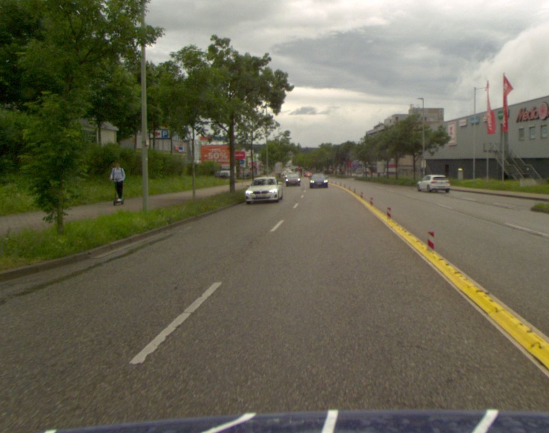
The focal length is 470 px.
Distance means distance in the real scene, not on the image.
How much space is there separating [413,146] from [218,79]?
40.1 m

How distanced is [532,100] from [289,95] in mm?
37436

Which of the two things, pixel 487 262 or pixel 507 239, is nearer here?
pixel 487 262

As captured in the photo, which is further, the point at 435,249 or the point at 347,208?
the point at 347,208

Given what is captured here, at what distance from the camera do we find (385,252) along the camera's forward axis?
9398 millimetres

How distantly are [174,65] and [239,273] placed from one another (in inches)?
571

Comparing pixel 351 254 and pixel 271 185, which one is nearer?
pixel 351 254

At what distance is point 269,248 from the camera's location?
425 inches

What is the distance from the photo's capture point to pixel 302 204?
24908mm

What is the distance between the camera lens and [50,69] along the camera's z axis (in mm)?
9731

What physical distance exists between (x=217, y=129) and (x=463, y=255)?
25937mm

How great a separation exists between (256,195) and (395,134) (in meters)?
36.3

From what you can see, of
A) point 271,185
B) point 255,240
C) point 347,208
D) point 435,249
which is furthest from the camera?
point 271,185

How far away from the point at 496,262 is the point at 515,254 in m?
1.01

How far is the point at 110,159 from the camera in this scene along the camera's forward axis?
32574mm

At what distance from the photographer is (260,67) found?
94.1 feet

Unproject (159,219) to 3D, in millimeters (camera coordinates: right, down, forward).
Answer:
(-3369, 33, 15137)

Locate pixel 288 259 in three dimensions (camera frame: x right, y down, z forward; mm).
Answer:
(353, 816, 9188)

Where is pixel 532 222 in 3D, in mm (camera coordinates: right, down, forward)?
(8490, 194, 14483)

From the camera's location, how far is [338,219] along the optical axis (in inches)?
641

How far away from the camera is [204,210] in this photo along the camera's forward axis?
19.8 m

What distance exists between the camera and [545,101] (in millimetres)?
49010

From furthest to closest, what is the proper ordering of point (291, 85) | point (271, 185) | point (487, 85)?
point (487, 85) → point (291, 85) → point (271, 185)
